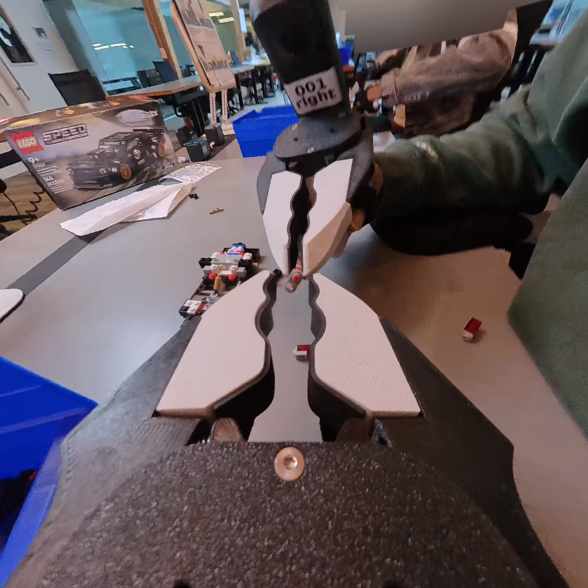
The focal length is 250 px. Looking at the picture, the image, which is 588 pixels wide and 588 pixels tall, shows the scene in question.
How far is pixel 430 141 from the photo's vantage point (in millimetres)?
262

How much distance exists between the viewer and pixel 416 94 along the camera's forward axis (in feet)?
2.07

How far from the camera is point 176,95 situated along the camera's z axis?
2659 mm

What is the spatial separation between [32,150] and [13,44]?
5828 mm

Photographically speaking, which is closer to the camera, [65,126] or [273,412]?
[273,412]

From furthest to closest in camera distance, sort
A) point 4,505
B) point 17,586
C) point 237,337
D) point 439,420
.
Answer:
point 4,505
point 237,337
point 439,420
point 17,586

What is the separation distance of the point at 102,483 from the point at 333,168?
195 mm

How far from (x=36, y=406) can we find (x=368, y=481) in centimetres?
17.7

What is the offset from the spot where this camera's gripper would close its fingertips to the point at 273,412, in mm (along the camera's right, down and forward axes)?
(-14, 95, 34)

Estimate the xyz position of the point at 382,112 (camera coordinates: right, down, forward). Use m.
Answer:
(0.272, -0.562, 0.762)

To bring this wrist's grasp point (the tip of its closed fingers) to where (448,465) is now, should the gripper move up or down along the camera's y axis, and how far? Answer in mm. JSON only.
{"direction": "down", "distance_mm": 46}

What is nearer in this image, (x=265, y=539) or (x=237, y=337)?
(x=265, y=539)

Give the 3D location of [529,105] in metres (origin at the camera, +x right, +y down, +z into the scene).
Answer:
(0.233, -0.187, 0.244)

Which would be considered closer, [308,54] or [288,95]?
[308,54]

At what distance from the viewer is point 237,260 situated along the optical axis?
27.3 cm

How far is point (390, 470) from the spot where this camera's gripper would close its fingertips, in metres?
0.11

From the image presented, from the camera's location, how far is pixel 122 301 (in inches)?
11.09

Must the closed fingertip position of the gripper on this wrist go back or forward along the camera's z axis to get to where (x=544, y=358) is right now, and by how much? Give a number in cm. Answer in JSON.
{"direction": "forward", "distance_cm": 3.0}

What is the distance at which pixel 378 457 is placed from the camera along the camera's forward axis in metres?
0.05

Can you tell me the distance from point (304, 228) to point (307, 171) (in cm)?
4.7

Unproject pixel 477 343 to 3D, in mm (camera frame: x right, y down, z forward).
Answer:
(147, 40, 198)

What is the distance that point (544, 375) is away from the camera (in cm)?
17.5

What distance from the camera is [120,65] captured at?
4425mm

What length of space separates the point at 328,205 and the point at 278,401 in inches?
5.69

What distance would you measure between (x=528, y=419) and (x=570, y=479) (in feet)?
0.10

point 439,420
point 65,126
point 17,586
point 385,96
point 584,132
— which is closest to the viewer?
point 17,586

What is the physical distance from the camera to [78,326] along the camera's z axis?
10.24 inches
